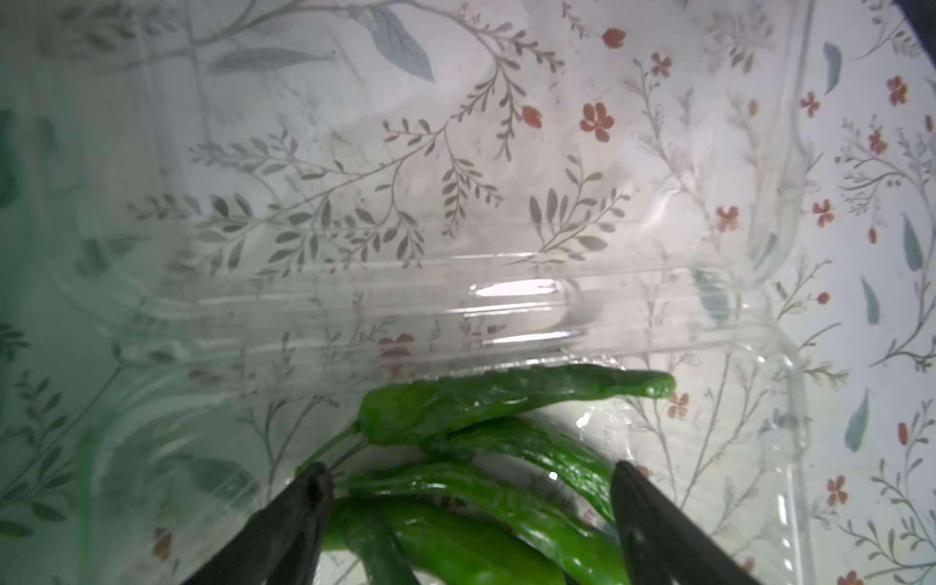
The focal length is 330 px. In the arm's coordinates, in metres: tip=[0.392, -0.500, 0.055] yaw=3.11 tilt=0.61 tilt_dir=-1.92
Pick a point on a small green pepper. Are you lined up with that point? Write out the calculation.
Small green pepper: pixel (508, 435)
Where the gripper would land if it went straight down: (452, 445)
Gap right in the picture ≈ 0.021 m
Gap up in the picture ≈ 0.003 m
Picture right, in the arm's axes = (cos(yaw), sin(yaw)) = (cos(3.11), sin(3.11)) = (-1.000, 0.032)
Picture up, in the arm's axes = (-sin(yaw), cos(yaw)) = (-0.032, -1.000)
Move = gap right * picture right + gap up * picture up = 0.021 * (-1.000, 0.032) + 0.003 * (-0.032, -1.000) = (-0.021, -0.002) m
Goal = tip + move = (0.392, -0.500) + (-0.021, -0.002) = (0.371, -0.502) m
Length of the move = sqrt((-0.021)^2 + (-0.002)^2) = 0.021 m
Lined up (within 0.02 m)? 0.021 >= 0.02, so no
